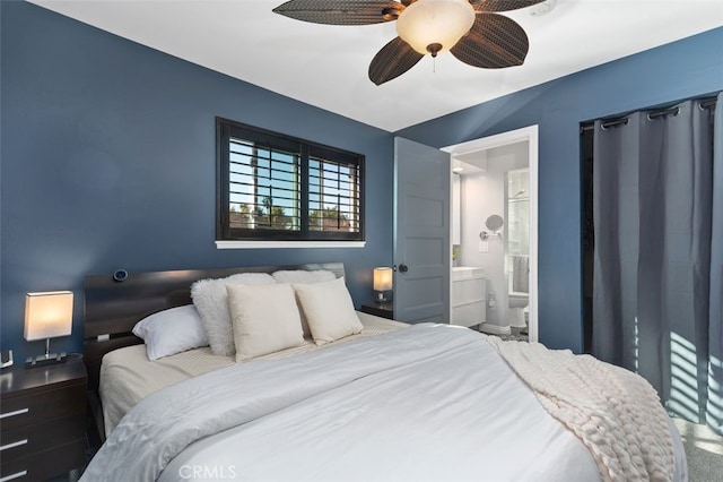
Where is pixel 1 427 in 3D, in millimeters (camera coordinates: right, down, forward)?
(-1551, 801, 1470)

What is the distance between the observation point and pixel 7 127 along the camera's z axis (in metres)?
1.87

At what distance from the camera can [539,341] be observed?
2928mm

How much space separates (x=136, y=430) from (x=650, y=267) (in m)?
3.20

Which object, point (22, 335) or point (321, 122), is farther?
point (321, 122)

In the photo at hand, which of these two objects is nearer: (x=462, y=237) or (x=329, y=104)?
(x=329, y=104)

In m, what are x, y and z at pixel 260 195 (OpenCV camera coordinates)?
(-0.86, -0.39, 2.90)

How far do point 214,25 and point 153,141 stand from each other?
34.5 inches

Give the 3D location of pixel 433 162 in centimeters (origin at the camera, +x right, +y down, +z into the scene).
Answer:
(73, -80, 348)

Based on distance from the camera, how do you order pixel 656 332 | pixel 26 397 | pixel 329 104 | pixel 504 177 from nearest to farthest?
pixel 26 397
pixel 656 332
pixel 329 104
pixel 504 177

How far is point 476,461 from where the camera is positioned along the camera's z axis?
93cm

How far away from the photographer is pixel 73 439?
5.41ft

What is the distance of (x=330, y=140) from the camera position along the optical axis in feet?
11.4

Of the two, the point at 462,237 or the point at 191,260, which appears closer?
the point at 191,260

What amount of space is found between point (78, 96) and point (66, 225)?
0.79 m

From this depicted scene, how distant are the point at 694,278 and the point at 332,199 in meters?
2.88

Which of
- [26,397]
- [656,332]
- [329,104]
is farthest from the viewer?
[329,104]

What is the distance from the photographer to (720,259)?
7.01 feet

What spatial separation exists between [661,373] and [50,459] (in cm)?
369

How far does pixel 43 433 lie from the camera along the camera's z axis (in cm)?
158

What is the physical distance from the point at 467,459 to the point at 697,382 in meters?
2.42

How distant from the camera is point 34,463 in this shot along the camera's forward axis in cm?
156

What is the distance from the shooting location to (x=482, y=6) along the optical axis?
1418 mm
